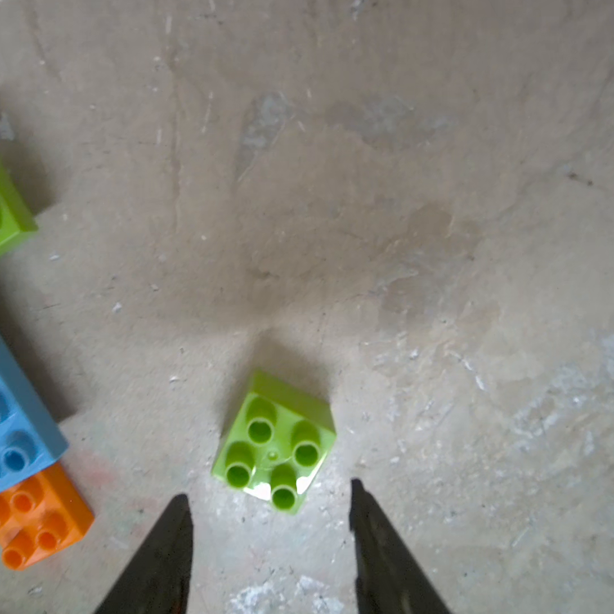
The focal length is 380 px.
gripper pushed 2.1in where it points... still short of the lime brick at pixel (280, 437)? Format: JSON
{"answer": false}
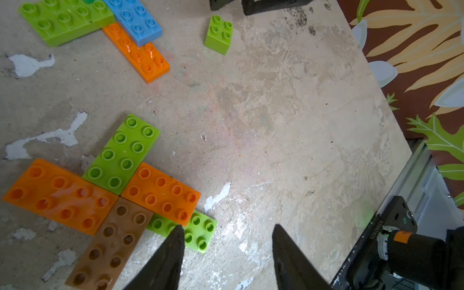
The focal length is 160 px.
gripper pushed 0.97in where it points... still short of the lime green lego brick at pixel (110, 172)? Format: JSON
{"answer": true}
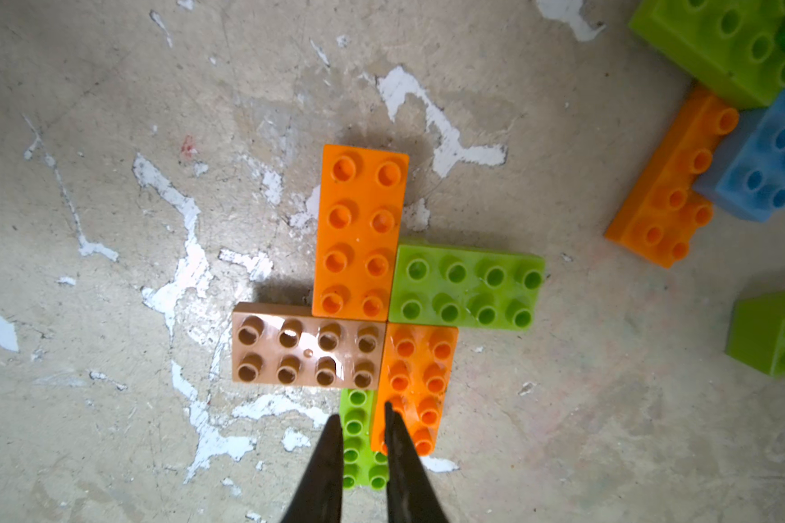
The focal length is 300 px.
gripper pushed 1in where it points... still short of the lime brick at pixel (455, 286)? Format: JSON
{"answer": true}
